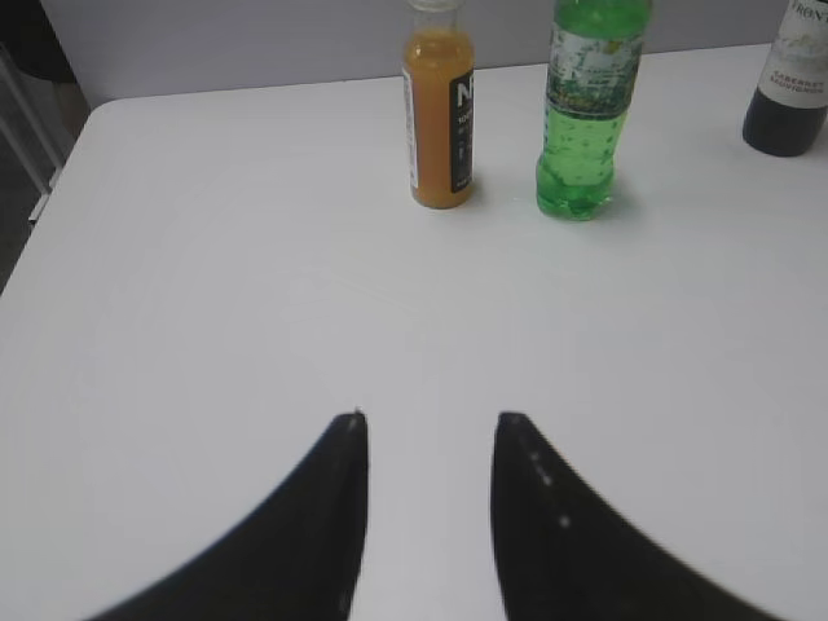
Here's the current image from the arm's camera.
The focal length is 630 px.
Does the end effector need a leftward or rightward shift to align with the sprite bottle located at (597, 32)? Pretty sure it's right.
If we only count the gripper's forward direction, how far is the sprite bottle from the fingertips? Looks like 30.4 centimeters.
